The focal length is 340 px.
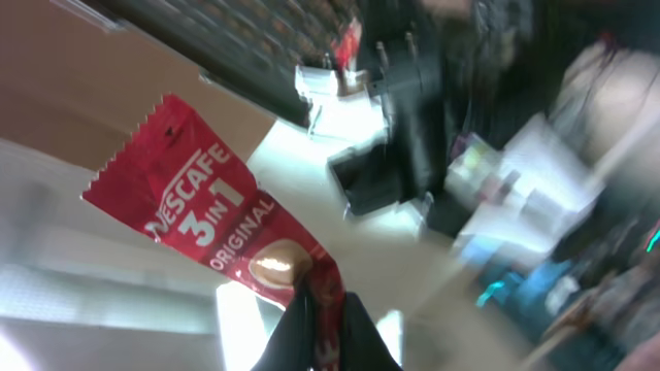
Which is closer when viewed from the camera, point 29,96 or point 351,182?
point 351,182

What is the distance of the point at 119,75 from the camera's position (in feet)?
2.438

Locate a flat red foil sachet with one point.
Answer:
[206,215]

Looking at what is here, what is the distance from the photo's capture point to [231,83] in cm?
38.2

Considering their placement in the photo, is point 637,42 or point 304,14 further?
point 304,14

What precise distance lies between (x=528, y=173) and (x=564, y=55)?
0.397 feet

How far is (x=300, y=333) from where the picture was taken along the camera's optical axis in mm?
68

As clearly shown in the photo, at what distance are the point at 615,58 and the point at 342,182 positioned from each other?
0.927ft

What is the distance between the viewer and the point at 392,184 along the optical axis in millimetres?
336

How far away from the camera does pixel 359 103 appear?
0.312 m

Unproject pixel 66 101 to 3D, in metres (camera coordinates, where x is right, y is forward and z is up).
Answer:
(-0.589, 0.749, 0.187)

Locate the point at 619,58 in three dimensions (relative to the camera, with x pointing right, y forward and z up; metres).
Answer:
(0.274, 0.311, 0.118)

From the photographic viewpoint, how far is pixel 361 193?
330mm

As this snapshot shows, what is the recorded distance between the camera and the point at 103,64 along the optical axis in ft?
2.358

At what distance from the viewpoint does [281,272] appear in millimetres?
91

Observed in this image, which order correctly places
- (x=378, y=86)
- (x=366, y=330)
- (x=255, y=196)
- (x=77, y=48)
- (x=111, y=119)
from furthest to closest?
(x=111, y=119) > (x=77, y=48) > (x=378, y=86) > (x=255, y=196) > (x=366, y=330)

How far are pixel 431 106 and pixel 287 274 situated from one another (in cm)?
24.0

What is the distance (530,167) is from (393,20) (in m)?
0.229
